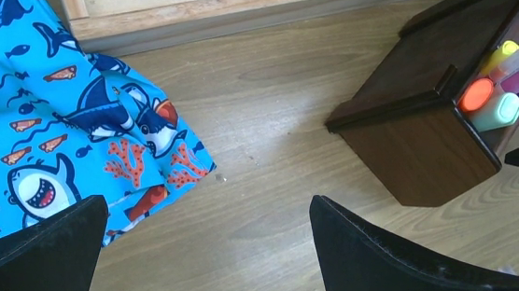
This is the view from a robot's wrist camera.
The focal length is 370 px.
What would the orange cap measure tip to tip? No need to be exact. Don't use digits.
One inch.

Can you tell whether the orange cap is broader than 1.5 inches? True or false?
False.

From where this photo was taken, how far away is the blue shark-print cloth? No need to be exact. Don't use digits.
Twelve inches.

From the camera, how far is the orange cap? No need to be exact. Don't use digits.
Ten inches.

